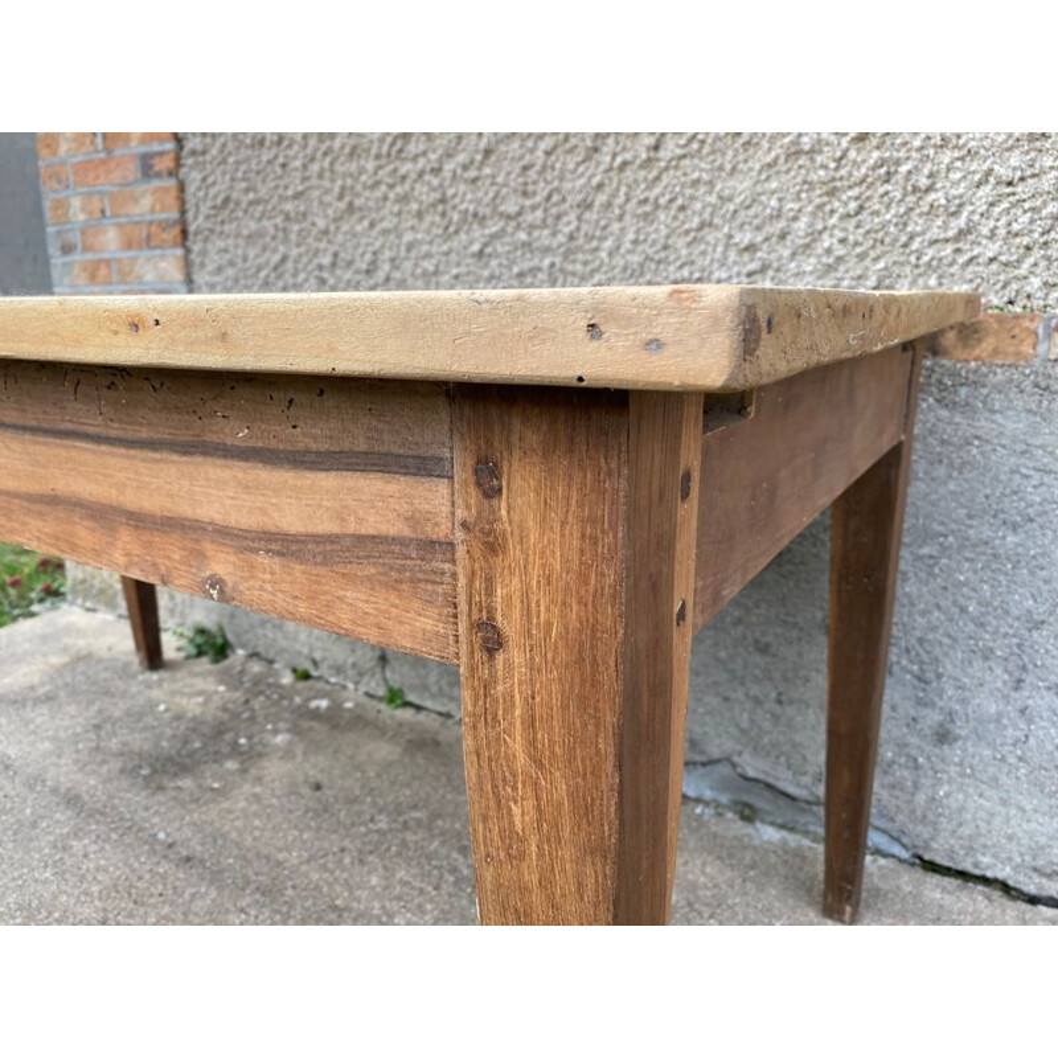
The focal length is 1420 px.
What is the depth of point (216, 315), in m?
1.34
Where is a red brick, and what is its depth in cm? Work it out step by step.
Pixel: (989, 339)
Endpoints: (925, 345), (1037, 333)
Span in pixels = sqrt((1037 - 925)^2 + (345 - 333)^2) = 113 px
Real span ≈ 17.0 cm
Distance from the camera = focal length * real span / span in pixels = 1420 * 17.0 / 113 = 213.6 cm
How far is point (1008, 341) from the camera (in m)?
2.13
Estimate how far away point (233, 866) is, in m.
2.40
